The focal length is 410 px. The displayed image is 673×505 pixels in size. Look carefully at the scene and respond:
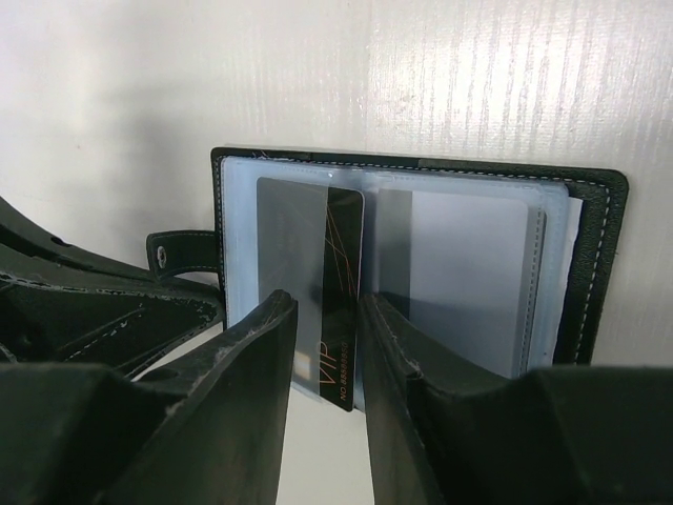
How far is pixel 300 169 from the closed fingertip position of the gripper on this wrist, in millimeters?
53

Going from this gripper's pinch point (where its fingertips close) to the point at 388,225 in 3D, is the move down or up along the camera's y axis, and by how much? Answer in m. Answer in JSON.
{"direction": "up", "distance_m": 0.029}

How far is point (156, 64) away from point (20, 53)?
5.92 inches

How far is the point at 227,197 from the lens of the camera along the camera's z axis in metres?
0.179

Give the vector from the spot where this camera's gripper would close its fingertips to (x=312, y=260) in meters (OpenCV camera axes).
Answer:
(-0.006, -0.017, 0.005)

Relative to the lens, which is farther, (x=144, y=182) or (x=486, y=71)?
(x=144, y=182)

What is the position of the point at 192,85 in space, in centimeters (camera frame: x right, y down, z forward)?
(-6.5, -7.8, 18.5)

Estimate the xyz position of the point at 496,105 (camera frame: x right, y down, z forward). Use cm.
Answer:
(4.7, -4.4, 11.8)

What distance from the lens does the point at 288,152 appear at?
0.520 feet

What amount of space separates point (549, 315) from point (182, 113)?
0.575 feet

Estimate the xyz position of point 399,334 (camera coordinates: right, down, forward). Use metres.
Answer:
(0.016, 0.019, 0.101)

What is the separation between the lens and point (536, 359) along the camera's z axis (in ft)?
0.403

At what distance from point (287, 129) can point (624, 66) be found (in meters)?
0.109

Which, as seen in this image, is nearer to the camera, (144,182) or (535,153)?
(535,153)

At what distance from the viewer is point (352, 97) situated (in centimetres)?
14.2

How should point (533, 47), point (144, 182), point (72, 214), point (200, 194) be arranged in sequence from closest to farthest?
point (533, 47), point (200, 194), point (144, 182), point (72, 214)

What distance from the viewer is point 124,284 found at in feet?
0.560

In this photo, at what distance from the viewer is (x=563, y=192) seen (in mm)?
110

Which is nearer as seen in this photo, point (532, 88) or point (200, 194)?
point (532, 88)

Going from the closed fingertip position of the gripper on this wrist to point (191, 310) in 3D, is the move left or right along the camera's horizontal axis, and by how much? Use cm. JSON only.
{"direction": "left", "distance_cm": 6.2}

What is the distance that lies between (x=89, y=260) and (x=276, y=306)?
103mm

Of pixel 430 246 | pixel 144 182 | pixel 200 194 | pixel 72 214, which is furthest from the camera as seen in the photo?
pixel 72 214

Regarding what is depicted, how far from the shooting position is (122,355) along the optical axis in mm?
176

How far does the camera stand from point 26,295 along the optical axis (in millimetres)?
151

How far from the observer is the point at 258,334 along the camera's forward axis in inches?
3.92

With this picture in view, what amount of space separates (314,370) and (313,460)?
0.070 meters

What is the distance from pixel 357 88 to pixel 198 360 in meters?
0.104
